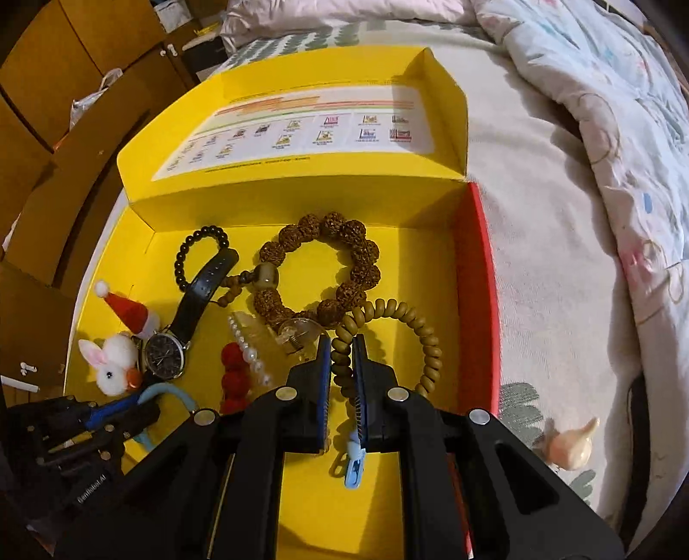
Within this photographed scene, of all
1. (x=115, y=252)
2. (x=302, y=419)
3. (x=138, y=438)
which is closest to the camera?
(x=302, y=419)

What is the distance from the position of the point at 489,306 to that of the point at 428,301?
6.2 centimetres

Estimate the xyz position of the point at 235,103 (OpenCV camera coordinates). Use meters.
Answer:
(-0.157, -0.259, 0.316)

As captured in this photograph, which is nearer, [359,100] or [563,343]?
[563,343]

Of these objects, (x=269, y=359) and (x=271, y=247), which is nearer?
(x=269, y=359)

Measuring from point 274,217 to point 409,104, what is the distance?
18.2 cm

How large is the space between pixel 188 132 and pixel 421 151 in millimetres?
302

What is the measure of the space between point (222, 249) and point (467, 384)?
21.6 cm

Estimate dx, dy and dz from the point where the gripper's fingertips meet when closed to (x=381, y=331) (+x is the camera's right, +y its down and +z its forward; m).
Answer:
(0.026, -0.001, 0.042)

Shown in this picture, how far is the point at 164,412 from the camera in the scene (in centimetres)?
16.5

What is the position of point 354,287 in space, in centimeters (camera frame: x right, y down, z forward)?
(0.9, 0.6, 17.0)

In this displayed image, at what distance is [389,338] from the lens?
16.8 centimetres

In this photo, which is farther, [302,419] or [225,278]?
[225,278]

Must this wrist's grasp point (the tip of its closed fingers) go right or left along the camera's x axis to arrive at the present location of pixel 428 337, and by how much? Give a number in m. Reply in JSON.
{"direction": "right", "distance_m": 0.043}

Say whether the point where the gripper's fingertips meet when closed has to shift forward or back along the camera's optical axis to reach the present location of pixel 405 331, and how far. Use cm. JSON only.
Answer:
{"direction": "forward", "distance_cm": 3.9}

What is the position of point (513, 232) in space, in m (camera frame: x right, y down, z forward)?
(0.144, -0.037, 0.187)

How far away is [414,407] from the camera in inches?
2.68

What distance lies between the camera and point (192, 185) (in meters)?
0.200

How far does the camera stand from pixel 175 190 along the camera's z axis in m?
0.203

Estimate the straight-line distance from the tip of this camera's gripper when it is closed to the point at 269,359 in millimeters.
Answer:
47

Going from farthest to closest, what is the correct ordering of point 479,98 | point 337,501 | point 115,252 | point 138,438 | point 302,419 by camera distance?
point 479,98
point 115,252
point 138,438
point 337,501
point 302,419

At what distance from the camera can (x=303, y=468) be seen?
137 mm

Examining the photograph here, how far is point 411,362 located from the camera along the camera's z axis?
159mm

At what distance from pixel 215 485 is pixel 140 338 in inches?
8.11

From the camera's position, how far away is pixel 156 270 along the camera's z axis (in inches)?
9.31

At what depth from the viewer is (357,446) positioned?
0.129 m

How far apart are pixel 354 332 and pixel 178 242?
224mm
